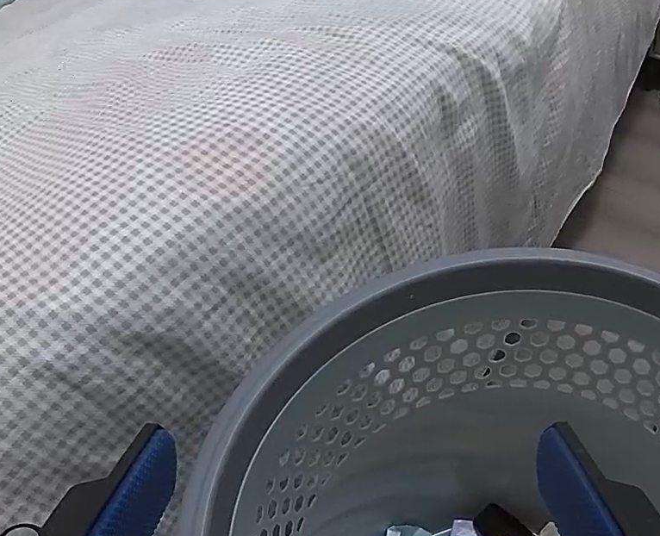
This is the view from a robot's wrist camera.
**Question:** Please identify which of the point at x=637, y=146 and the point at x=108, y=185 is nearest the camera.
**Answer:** The point at x=108, y=185

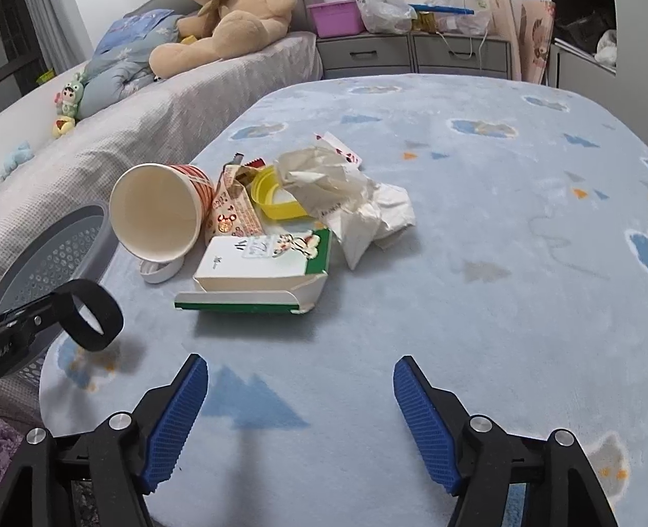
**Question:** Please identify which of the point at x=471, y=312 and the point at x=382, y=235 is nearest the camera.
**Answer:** The point at x=471, y=312

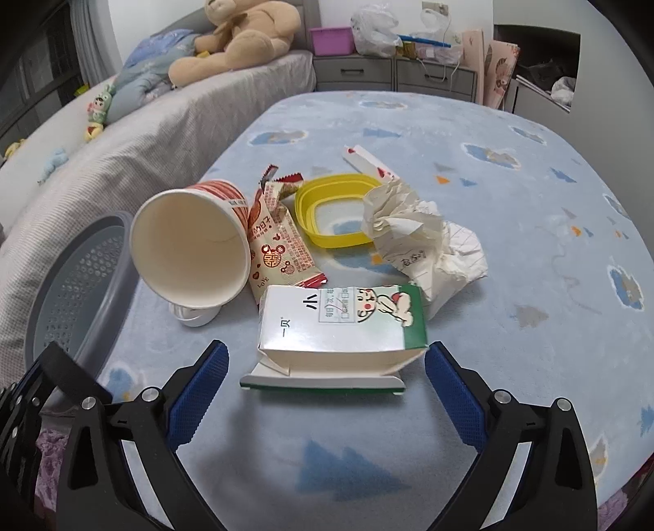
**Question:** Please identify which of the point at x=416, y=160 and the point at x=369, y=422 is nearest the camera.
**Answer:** The point at x=369, y=422

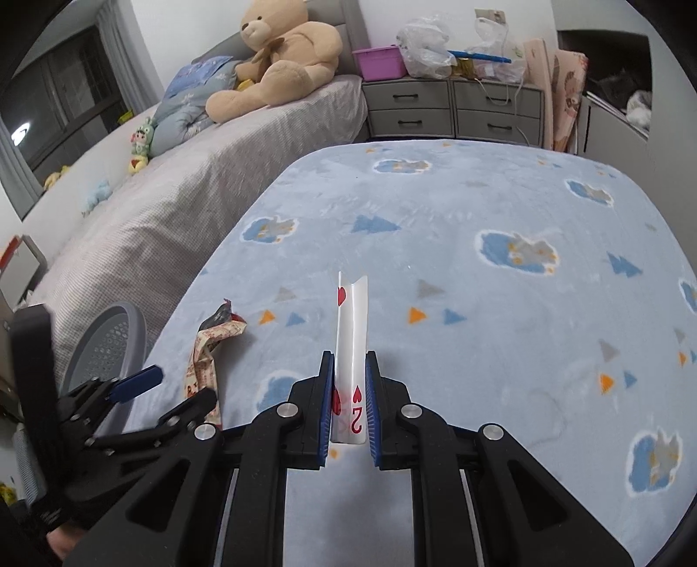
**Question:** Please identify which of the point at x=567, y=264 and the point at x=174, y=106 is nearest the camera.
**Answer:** The point at x=567, y=264

